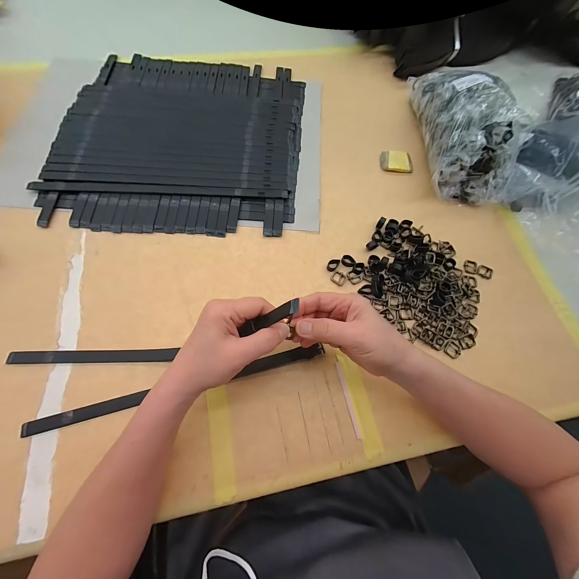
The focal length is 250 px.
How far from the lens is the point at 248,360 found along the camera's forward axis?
23.4 centimetres

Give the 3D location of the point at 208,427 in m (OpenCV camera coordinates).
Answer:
(-0.097, 0.164, 0.301)

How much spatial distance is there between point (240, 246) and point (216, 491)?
315mm

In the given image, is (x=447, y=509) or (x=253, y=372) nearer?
(x=253, y=372)

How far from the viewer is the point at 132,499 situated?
23.5 cm

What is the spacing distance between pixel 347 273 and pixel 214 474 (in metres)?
0.309

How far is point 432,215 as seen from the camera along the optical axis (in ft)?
1.442

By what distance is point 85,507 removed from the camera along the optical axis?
21.8cm

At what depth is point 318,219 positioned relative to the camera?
1.392 ft

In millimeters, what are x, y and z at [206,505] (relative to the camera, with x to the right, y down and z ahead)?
(-91, 235, 276)

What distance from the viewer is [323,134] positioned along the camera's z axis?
0.497 metres

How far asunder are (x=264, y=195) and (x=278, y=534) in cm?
49.0

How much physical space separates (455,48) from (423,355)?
28.34 inches

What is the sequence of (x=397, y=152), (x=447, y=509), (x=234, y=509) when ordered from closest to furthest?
(x=234, y=509), (x=397, y=152), (x=447, y=509)

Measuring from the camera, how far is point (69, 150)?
43.5cm

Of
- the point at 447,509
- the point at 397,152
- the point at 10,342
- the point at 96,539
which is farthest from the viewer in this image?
the point at 447,509

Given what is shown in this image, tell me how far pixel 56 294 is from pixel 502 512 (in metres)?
0.933

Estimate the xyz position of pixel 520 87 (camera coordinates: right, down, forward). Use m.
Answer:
(0.536, -0.467, 0.585)

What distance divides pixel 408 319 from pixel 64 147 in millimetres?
637

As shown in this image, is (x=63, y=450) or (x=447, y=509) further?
(x=447, y=509)

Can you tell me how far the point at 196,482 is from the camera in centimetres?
28.3

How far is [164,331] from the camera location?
1.131 ft

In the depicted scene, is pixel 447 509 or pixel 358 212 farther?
pixel 447 509
